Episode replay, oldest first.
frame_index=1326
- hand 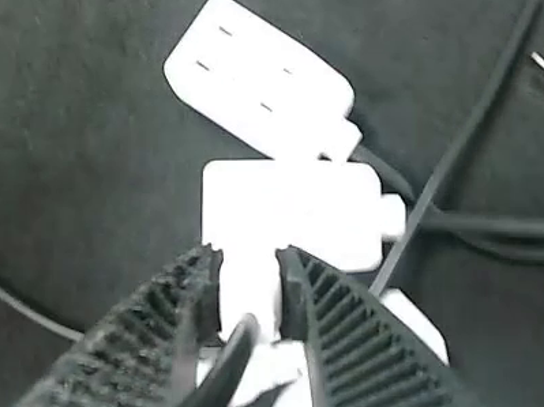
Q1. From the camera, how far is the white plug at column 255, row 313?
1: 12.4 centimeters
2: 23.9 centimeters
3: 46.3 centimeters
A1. 1

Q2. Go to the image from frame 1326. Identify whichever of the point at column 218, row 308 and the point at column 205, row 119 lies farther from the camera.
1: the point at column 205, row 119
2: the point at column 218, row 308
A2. 1

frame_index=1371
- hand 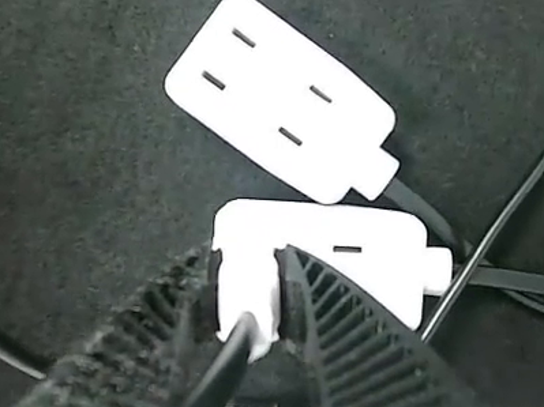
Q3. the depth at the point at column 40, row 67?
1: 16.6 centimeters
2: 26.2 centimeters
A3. 1

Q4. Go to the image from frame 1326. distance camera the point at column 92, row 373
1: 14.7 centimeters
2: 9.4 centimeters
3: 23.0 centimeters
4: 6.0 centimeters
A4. 2

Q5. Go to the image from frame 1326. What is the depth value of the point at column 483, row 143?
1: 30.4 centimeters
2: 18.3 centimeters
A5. 2

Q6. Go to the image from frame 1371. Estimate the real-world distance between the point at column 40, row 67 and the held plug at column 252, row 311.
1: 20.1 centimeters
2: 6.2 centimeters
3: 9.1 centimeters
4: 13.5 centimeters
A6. 3

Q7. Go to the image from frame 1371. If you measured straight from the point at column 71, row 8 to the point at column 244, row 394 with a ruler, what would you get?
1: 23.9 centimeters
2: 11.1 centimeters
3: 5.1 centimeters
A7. 2

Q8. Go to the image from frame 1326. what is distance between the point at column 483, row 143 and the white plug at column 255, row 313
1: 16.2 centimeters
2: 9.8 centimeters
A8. 2

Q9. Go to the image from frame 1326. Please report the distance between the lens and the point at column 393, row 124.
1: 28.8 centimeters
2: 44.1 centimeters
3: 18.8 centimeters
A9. 3

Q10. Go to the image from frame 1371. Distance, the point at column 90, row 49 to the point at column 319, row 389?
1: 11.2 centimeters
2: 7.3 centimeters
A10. 1

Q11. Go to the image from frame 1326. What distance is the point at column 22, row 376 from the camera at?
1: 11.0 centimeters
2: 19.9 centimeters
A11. 2

